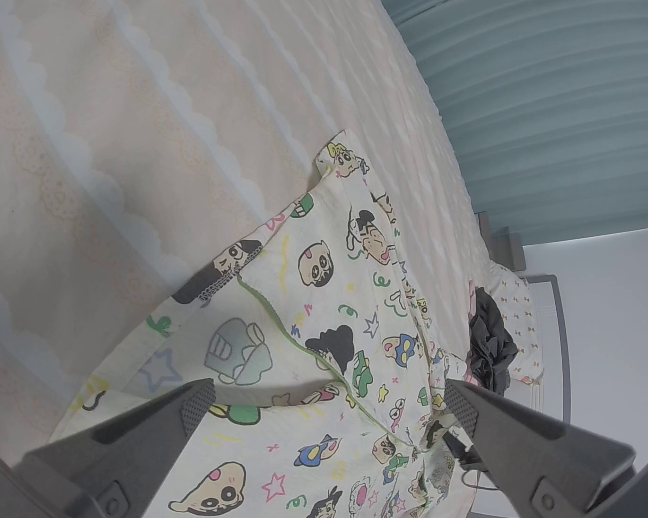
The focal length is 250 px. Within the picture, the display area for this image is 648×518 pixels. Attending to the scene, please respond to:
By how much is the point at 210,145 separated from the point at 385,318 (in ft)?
0.785

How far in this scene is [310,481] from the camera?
0.158 meters

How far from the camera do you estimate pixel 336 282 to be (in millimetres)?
212

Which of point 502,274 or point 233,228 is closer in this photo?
point 233,228

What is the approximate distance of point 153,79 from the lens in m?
0.113

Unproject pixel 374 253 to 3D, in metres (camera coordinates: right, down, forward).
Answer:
(0.056, -0.007, 0.266)

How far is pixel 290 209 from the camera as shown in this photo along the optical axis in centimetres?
18.8

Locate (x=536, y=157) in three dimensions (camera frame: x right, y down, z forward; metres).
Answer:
(1.176, -0.569, 1.029)

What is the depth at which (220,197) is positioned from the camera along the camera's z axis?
0.478ft

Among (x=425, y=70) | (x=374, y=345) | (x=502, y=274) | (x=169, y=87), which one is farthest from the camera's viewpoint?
(x=502, y=274)

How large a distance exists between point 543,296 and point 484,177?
0.846 metres

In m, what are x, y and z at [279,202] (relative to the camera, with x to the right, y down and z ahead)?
(-0.034, -0.043, 0.183)

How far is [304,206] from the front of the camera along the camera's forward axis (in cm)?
19.7

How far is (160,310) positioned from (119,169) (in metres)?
0.077

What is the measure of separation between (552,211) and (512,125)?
0.762 metres

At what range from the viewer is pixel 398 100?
1.506 feet

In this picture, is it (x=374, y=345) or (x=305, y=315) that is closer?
(x=305, y=315)

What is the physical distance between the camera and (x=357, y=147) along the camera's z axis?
0.931 feet

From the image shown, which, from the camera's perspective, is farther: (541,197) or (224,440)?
(541,197)

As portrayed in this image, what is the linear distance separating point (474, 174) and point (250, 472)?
64.36 inches

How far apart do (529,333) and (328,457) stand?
1438mm

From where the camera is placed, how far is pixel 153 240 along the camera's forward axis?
113mm

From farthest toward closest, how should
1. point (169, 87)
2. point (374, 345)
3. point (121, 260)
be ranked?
1. point (374, 345)
2. point (169, 87)
3. point (121, 260)
